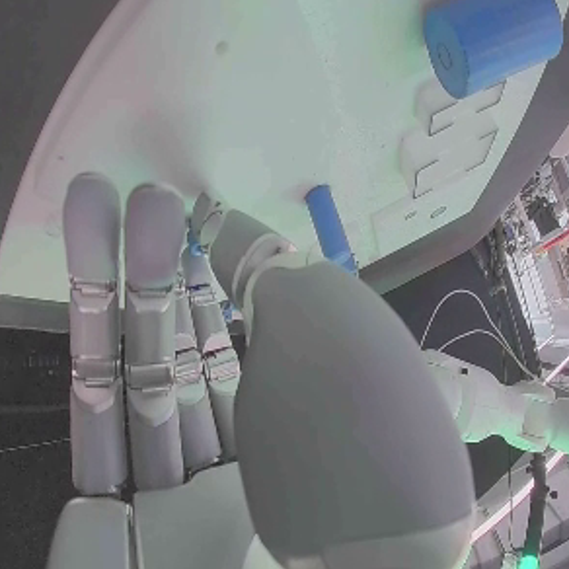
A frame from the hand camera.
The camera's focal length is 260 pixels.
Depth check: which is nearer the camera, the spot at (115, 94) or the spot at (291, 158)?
The spot at (115, 94).

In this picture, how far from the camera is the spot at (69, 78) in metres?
Roughly 0.062 m.

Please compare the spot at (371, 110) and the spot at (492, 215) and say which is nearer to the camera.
The spot at (371, 110).

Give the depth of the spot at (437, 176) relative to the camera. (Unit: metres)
Roughly 0.171 m.

